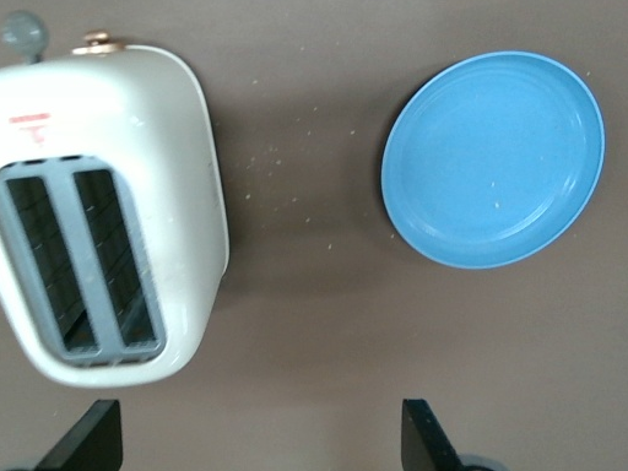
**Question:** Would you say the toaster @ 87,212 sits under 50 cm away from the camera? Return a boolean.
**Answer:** true

